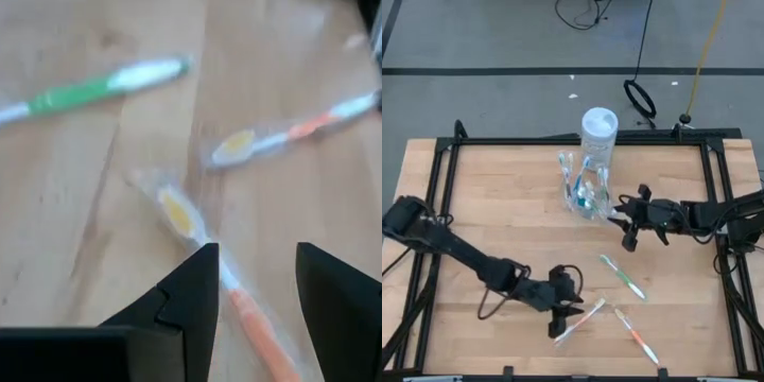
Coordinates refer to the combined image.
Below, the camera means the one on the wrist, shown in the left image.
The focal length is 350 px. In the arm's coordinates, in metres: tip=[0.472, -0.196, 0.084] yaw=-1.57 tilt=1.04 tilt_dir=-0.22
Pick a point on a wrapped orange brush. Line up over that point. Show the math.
Wrapped orange brush: at (179, 216)
Spot straight below the gripper: (195, 320)
Gap right in the image ≈ -0.013 m
Gap up in the image ≈ 0.055 m
Image right, in the arm's axes = (cos(yaw), sin(yaw)) = (cos(-1.57), sin(-1.57)) = (0.001, -1.000)
Image up, in the arm's axes = (-sin(yaw), cos(yaw)) = (1.000, 0.001)
Move = gap right × image right + gap up × image up = -0.013 × (0.001, -1.000) + 0.055 × (1.000, 0.001) = (0.055, 0.013) m
Target = tip + move = (0.472, -0.196) + (0.055, 0.013) = (0.527, -0.183) m
Distance to move = √(0.055² + 0.013²) = 0.057 m
Lined up to begin with (within 0.02 m)? 0.057 ≥ 0.02, so no
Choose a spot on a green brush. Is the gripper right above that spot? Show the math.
Green brush: at (41, 101)
Spot straight below the gripper: (195, 320)
Gap right in the image ≈ -0.101 m
Gap up in the image ≈ 0.113 m
Image right, in the arm's axes = (cos(yaw), sin(yaw)) = (cos(-1.57), sin(-1.57)) = (0.001, -1.000)
Image up, in the arm's axes = (-sin(yaw), cos(yaw)) = (1.000, 0.001)
Move = gap right × image right + gap up × image up = -0.101 × (0.001, -1.000) + 0.113 × (1.000, 0.001) = (0.113, 0.101) m
Target = tip + move = (0.472, -0.196) + (0.113, 0.101) = (0.585, -0.095) m
Distance to move = √(0.113² + 0.101²) = 0.152 m
Lined up (within 0.02 m)? 0.152 ≥ 0.02, so no
